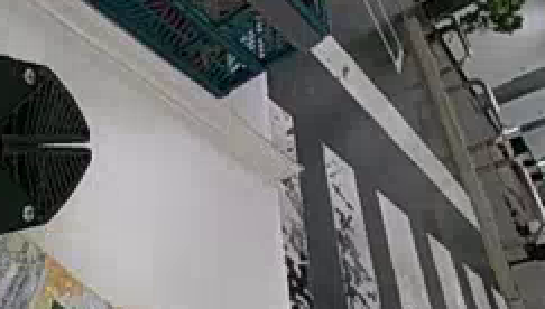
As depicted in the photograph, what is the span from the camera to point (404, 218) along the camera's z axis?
12.345ft

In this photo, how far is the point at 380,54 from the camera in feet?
17.956

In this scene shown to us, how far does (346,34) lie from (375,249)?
2.273 meters

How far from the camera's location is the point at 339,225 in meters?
2.710

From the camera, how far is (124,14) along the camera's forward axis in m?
0.487

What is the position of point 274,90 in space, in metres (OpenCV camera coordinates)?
(0.008, -0.352, 2.677)

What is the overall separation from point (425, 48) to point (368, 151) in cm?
493.2

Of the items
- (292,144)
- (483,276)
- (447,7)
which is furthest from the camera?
(447,7)

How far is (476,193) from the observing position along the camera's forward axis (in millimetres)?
6575

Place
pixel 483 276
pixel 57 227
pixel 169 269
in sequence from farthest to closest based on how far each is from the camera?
pixel 483 276
pixel 169 269
pixel 57 227

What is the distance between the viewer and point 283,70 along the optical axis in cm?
289.5

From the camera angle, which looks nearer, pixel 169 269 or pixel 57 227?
pixel 57 227

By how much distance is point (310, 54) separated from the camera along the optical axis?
135.65 inches

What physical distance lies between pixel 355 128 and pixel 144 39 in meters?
3.215

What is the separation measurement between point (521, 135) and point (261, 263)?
12.728 meters

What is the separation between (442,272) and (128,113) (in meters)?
4.038

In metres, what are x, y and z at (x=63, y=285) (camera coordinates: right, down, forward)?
(-0.145, 0.091, 0.331)

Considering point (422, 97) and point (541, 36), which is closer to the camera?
point (422, 97)

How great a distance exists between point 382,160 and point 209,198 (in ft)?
11.453

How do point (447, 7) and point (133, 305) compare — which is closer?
point (133, 305)

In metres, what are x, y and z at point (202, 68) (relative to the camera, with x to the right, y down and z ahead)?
(-0.083, -0.102, 0.568)

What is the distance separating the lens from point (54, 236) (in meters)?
0.340

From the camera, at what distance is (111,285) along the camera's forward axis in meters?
0.365
